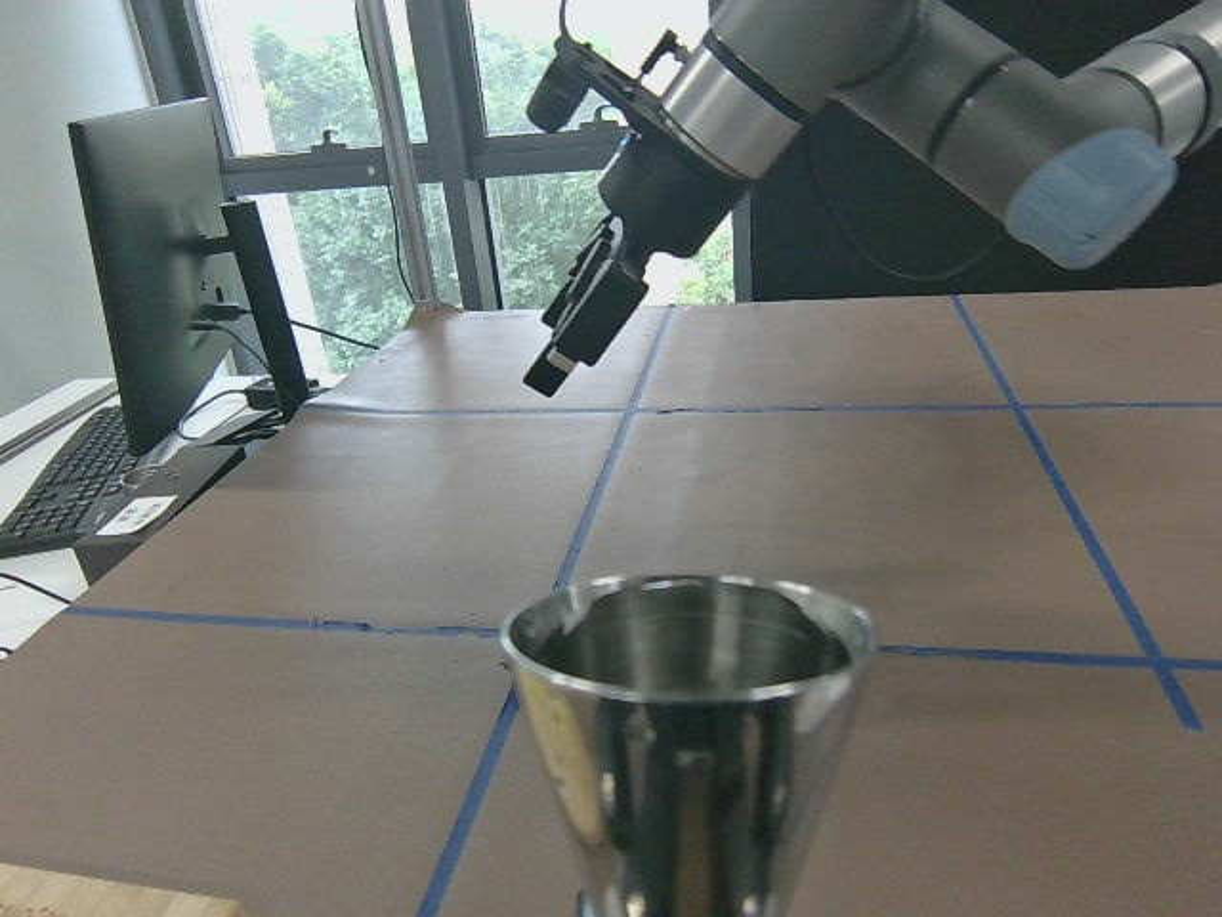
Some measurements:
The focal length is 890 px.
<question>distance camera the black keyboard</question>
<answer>44.5 inches</answer>
